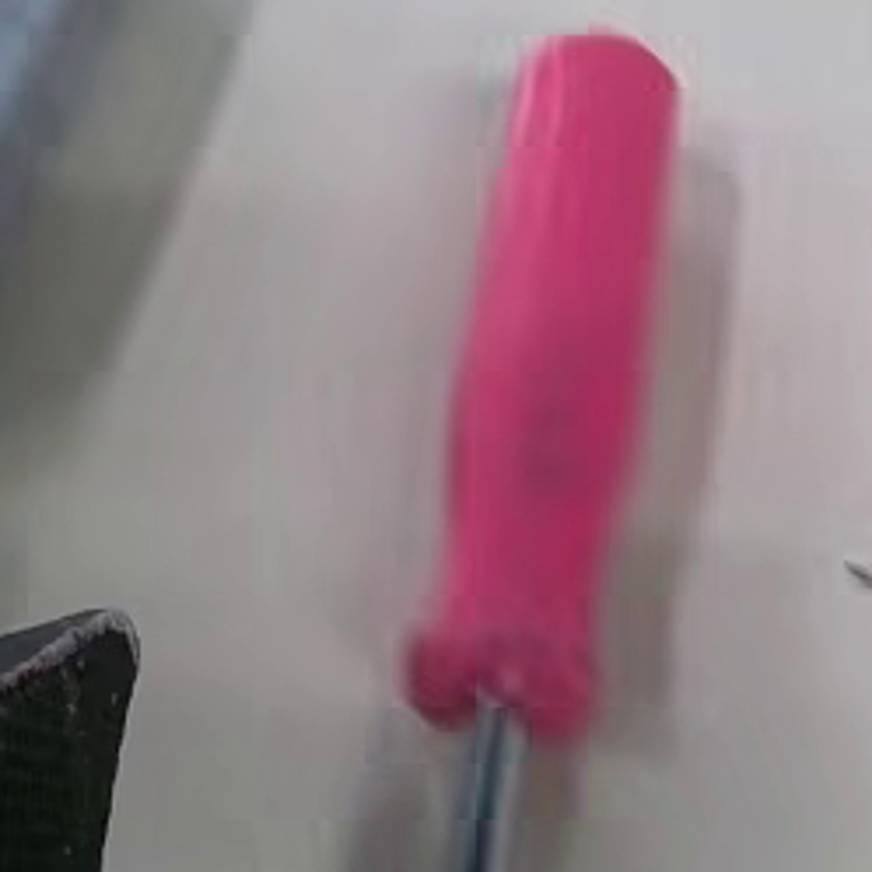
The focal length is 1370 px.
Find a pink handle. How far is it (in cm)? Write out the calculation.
Position in the image: (551, 383)
Opposite edges: (461, 369), (641, 398)
Span in the image = √((641 - 461)² + (398 - 369)²) = 182 px
Physical span ≈ 1.8 cm
Distance from the camera = focal length · physical span / span in the image = 1370 · 1.8 / 182 = 13.5 cm
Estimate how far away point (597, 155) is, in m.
0.144
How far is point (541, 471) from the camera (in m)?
0.129
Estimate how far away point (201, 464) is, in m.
0.142
